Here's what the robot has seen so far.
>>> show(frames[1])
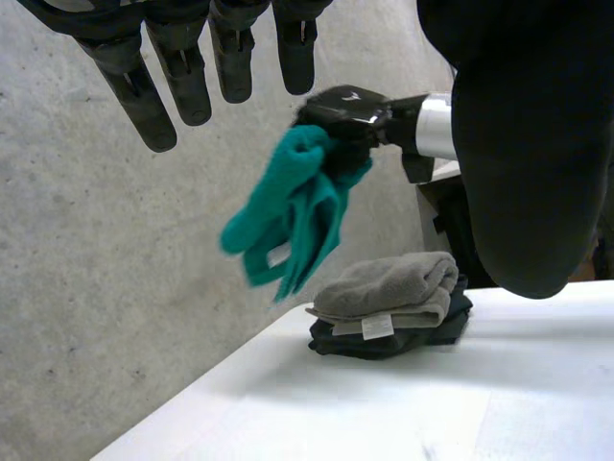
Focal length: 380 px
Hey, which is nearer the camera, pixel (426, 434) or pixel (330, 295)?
pixel (426, 434)
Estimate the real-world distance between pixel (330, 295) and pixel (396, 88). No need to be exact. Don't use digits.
one hundred thirty-nine centimetres
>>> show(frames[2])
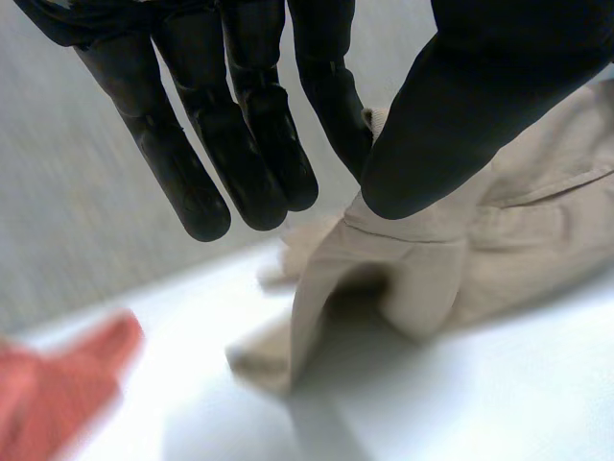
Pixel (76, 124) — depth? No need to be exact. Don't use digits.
fifty-five centimetres
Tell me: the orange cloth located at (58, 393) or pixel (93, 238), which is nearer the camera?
the orange cloth located at (58, 393)
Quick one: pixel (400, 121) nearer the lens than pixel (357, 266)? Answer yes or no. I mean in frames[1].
yes
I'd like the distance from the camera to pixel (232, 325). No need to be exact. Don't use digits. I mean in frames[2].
forty centimetres
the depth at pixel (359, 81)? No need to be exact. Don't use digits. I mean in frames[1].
one hundred forty-six centimetres
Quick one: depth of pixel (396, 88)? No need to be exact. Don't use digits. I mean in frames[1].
one hundred seventy-two centimetres
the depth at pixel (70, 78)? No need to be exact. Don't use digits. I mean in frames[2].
fifty-four centimetres
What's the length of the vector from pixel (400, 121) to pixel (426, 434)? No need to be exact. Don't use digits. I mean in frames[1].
thirty-three centimetres
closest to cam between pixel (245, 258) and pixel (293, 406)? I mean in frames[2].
pixel (293, 406)
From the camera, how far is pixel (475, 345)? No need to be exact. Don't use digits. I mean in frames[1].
fifty-three centimetres
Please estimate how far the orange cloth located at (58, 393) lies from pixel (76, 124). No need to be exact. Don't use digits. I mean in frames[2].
forty-one centimetres
